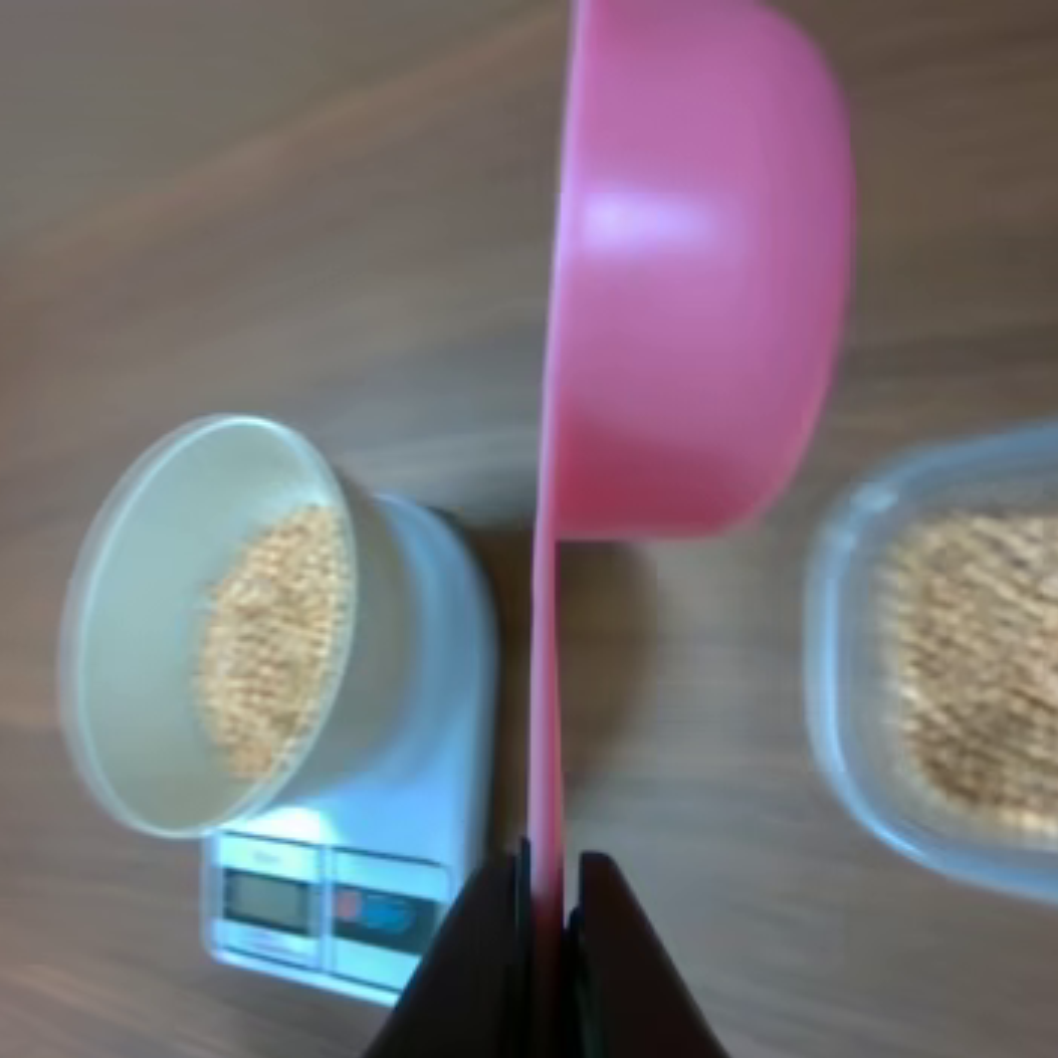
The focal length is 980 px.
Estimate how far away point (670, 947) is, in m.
0.356
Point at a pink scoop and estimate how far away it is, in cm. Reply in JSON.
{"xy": [703, 239], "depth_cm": 10.7}
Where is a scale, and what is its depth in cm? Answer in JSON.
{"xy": [336, 872], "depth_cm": 42.5}
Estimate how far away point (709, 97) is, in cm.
10.8
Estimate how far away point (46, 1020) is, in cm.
54.6
